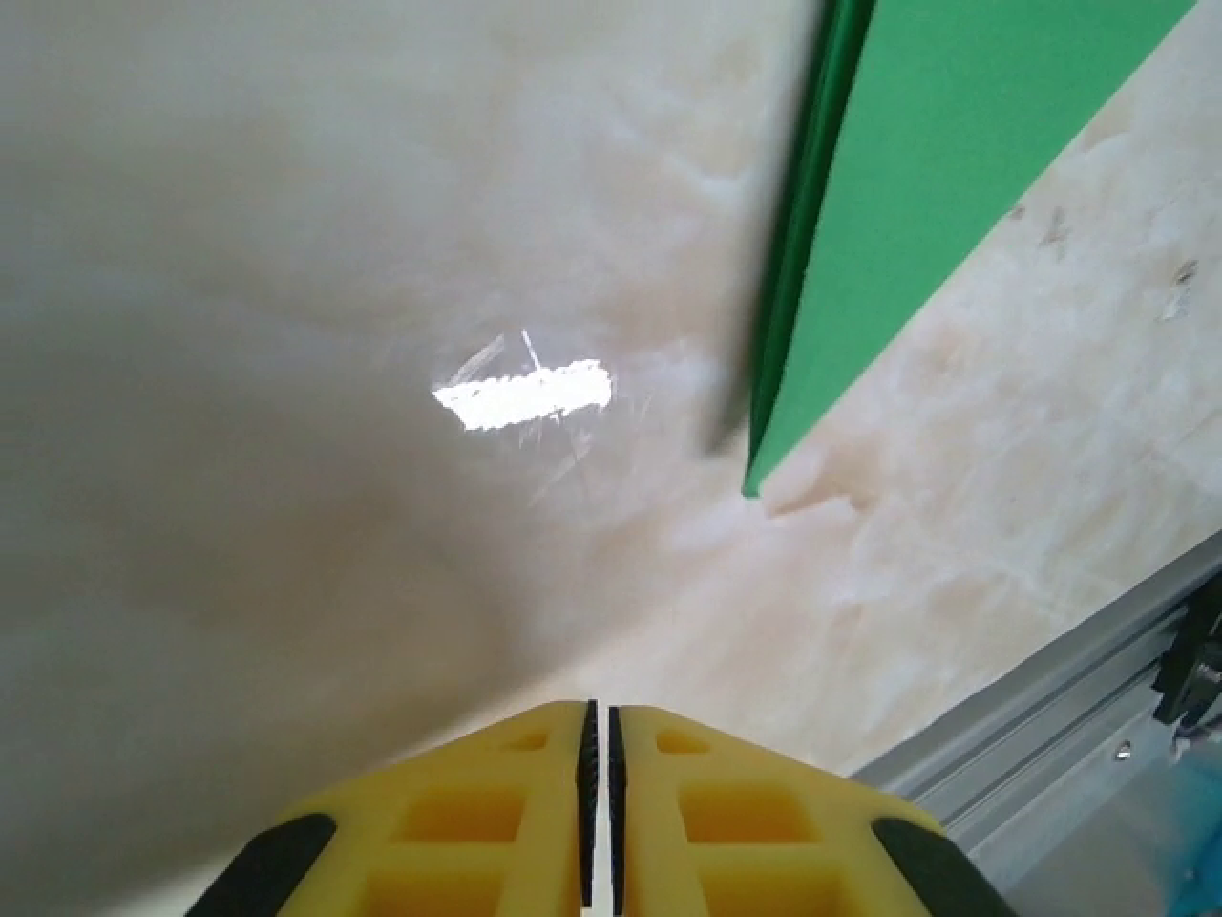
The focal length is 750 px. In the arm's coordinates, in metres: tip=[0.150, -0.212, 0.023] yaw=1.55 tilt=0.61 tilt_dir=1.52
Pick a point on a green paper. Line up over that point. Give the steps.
Green paper: at (969, 96)
Where the gripper would land: (552, 680)
Error right in the image ≈ 0.066 m
Error up in the image ≈ 0.071 m
Image right, in the arm's axes = (cos(yaw), sin(yaw)) = (cos(1.55), sin(1.55)) = (0.021, 1.000)
Image up, in the arm's axes = (-sin(yaw), cos(yaw)) = (-1.000, 0.021)
Move = error right × image right + error up × image up = 0.066 × (0.021, 1.000) + 0.071 × (-1.000, 0.021) = (-0.070, 0.067) m
New position = tip + move = (0.150, -0.212) + (-0.070, 0.067) = (0.080, -0.145) m
Length of the move = √((-0.070)² + 0.067²) = 0.097 m
Lined up before the move (within 0.02 m)? 0.097 ≥ 0.02, so no
